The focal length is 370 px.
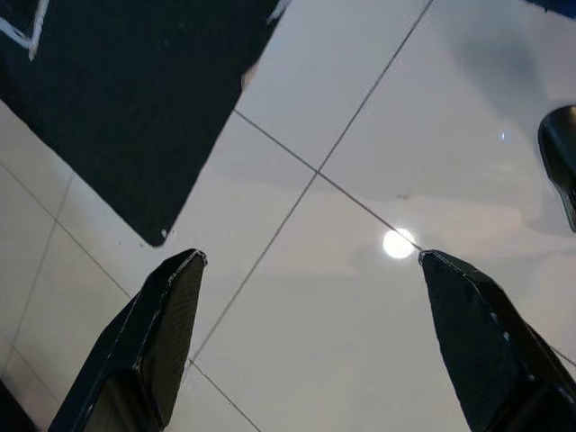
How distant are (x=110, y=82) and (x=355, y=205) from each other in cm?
64.7

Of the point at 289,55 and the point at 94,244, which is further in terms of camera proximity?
the point at 94,244

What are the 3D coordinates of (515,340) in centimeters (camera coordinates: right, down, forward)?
(4.4, 2.4, 7.0)

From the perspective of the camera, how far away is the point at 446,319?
0.097 meters

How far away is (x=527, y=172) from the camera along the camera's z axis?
0.552 metres

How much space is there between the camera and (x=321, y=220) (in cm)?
69.9

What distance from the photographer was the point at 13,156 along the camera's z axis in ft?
3.376

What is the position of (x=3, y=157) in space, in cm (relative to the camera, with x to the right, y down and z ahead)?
(-82.9, -16.7, 104.8)

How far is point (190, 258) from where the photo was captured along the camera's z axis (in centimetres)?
10.4

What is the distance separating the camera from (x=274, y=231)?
2.439 feet

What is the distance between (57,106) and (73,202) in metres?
0.247

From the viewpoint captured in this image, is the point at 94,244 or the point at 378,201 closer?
the point at 378,201

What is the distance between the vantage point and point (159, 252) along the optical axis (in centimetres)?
87.5

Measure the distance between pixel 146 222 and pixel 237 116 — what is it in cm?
35.2

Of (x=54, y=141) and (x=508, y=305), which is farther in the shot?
(x=54, y=141)

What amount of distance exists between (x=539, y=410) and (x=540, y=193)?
1.939 ft

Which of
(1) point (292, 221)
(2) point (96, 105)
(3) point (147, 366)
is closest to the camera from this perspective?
(3) point (147, 366)

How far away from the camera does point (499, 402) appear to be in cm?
7.3

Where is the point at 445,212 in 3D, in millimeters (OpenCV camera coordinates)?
(258, -5, 609)

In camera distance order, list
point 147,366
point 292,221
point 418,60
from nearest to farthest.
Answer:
point 147,366 < point 418,60 < point 292,221

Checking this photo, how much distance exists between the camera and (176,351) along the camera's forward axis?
0.287 ft

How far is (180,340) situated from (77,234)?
3.413ft

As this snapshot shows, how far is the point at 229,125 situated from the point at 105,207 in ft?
1.368
